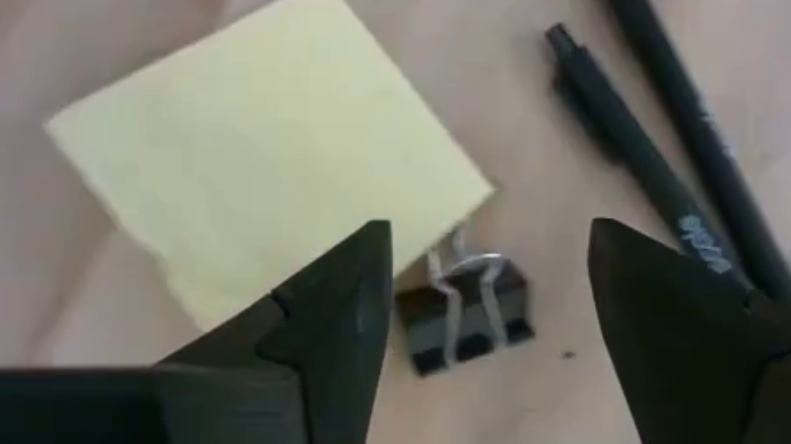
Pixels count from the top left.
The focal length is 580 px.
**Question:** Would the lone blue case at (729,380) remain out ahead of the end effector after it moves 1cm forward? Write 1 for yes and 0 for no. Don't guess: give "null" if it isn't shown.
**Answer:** null

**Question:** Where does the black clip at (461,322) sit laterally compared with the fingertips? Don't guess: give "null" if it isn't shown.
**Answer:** left: 0.7cm

